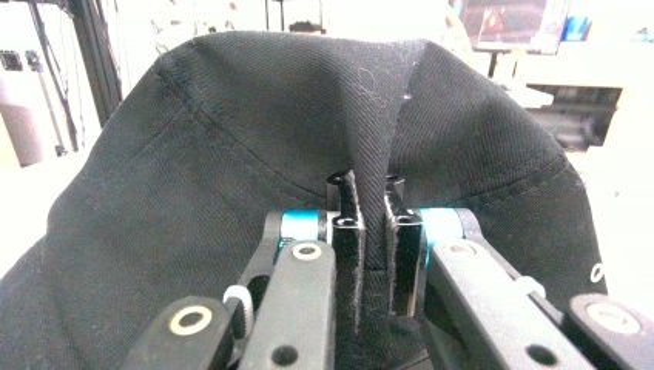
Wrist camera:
Of pixel (619,40) and pixel (246,23), the one with the larger depth is pixel (246,23).
The vector from pixel (246,23) to pixel (101,247) has a length of 346 centimetres.
Between pixel (101,247) and pixel (557,122), the one lying at greater depth is pixel (557,122).
